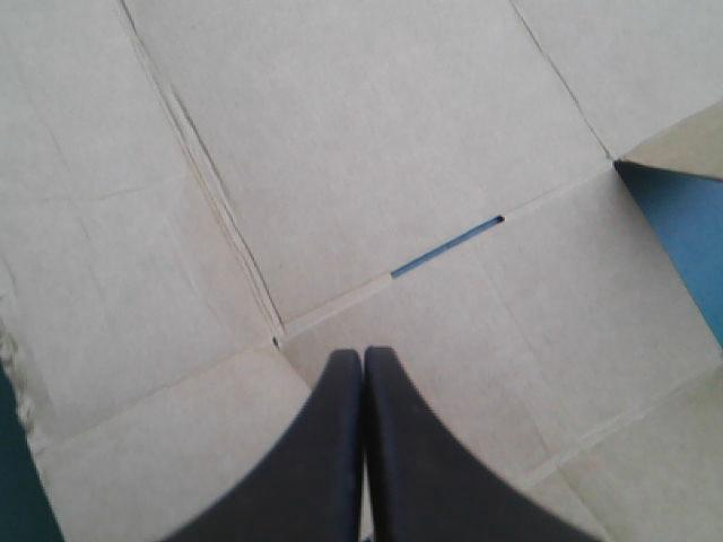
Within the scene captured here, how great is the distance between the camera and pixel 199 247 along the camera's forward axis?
250 millimetres

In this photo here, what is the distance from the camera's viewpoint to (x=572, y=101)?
0.271m

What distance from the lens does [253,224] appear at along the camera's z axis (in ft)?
0.830

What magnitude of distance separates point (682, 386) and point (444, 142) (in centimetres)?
15.4

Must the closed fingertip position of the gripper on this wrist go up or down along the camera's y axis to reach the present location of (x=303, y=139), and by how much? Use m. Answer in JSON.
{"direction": "up", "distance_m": 0.080}

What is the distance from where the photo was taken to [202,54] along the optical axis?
0.262 metres

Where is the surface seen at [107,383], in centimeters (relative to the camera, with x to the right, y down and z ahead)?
(-10.5, 6.0, 23.9)

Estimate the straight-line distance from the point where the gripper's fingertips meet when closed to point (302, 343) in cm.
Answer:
13.0

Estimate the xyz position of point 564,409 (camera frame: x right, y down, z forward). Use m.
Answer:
(0.092, 0.074, 0.249)

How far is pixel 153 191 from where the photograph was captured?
252mm

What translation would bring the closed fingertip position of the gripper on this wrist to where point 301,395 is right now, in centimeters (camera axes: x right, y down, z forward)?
(-2.6, 3.5, 12.3)

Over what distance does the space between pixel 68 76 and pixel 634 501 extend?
0.314 meters

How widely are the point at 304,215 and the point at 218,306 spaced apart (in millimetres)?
56

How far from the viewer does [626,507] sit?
0.244 metres

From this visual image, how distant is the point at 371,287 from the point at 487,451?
0.087 meters

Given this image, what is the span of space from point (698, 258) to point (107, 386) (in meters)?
0.270

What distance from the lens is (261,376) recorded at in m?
0.243

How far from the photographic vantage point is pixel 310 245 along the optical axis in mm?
253

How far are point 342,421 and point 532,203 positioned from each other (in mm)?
200

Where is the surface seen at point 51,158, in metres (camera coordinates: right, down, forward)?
(-0.136, -0.038, 0.251)

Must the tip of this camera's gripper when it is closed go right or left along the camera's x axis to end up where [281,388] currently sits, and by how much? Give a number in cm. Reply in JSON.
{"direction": "left", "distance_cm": 3.4}

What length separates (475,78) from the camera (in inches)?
10.63
